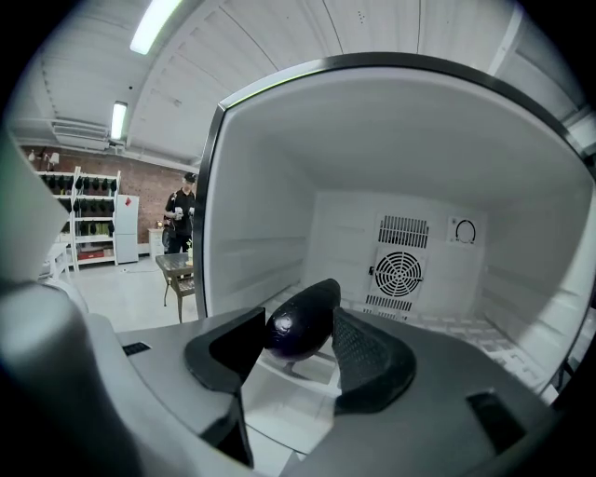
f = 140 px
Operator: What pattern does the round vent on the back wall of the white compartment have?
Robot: It has a pattern of dark slots arranged in rings.
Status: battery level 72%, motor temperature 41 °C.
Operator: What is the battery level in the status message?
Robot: The battery level is 72%.
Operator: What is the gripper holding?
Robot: A dark purple eggplant
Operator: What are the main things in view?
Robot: Gripper, eggplant, open white compartment, person, table, shelves, ceiling lights
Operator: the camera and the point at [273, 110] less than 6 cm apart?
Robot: No.
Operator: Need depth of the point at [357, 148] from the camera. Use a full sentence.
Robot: The z-distance from the camera to the point at [357, 148] is 11.8 cm.
